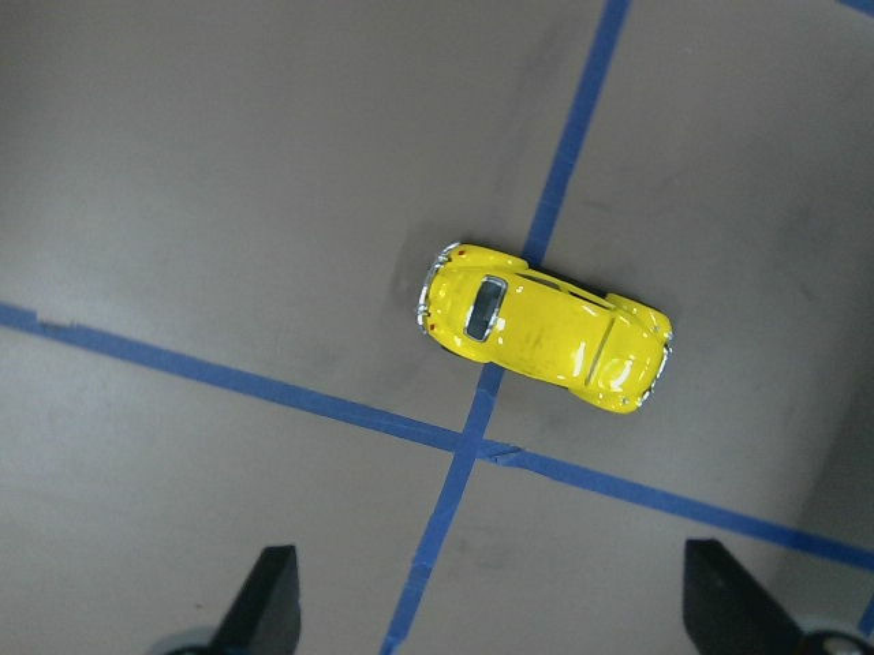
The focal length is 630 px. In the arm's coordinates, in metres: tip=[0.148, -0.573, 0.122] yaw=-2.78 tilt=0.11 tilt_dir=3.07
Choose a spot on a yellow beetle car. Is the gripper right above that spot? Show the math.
Yellow beetle car: pixel (489, 307)
Where the gripper would land: (438, 418)
Offset right in the picture ≈ 0.017 m
Offset up in the picture ≈ 0.053 m
Picture right, in the arm's axes = (cos(yaw), sin(yaw)) = (cos(-2.78), sin(-2.78)) = (-0.935, -0.354)
Picture up, in the arm's axes = (-sin(yaw), cos(yaw)) = (0.354, -0.935)
Move = offset right × picture right + offset up × picture up = 0.017 × (-0.935, -0.354) + 0.053 × (0.354, -0.935) = (0.003, -0.056) m
New position = tip + move = (0.148, -0.573) + (0.003, -0.056) = (0.151, -0.629) m
Length of the move = √(0.003² + (-0.056)²) = 0.056 m
Lined up (within 0.02 m)? 0.056 ≥ 0.02, so no
